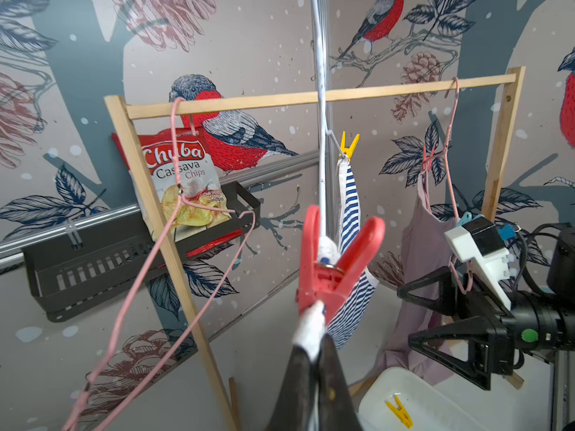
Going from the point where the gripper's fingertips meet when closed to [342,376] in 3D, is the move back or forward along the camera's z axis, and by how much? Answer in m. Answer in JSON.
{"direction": "back", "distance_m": 0.022}

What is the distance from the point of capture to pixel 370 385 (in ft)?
1.82

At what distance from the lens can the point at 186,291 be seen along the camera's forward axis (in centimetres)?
34.2

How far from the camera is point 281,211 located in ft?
2.96

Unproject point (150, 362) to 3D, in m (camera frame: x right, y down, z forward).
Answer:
(-0.357, 0.364, 0.680)

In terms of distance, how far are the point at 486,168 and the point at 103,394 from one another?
1.06m

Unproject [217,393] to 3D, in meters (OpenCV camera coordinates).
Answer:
(-0.112, 0.271, 0.412)

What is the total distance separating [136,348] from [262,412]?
0.36 m

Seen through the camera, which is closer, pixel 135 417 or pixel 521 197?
pixel 521 197

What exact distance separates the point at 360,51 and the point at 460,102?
0.32m

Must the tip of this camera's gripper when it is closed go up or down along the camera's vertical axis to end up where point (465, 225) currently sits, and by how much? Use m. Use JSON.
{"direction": "up", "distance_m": 0.038}

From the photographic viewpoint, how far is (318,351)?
8.2 centimetres

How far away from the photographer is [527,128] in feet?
1.57

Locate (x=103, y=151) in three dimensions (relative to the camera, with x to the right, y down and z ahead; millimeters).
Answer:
(-372, -124, 526)

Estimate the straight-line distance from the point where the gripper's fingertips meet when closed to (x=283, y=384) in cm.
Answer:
2.5

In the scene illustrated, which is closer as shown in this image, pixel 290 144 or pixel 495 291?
pixel 495 291

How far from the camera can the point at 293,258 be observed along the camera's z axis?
3.250 feet

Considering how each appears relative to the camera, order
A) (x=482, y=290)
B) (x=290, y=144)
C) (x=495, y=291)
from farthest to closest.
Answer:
(x=290, y=144)
(x=482, y=290)
(x=495, y=291)

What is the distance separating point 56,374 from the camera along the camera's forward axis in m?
0.56

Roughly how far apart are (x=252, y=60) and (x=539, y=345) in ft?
2.53

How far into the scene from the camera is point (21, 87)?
1.433ft

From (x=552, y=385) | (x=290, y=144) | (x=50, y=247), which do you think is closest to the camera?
(x=50, y=247)

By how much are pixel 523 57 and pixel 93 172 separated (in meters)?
0.91

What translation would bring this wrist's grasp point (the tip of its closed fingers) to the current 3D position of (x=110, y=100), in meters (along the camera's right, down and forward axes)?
(-0.175, -0.151, 0.147)

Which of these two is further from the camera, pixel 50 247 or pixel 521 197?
pixel 521 197

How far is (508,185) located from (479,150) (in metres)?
0.10

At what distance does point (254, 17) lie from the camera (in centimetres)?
64.2
